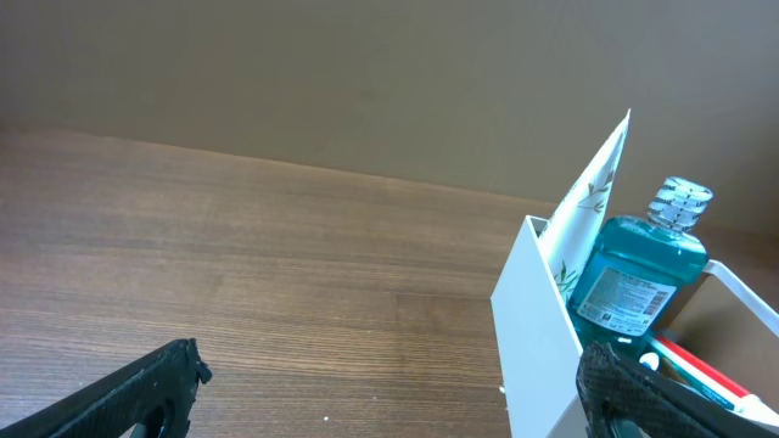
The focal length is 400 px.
Prompt: Euclidean distance, fingertips → the blue Listerine mouthwash bottle? (in inches)
Response: I'd put it at 12 inches.

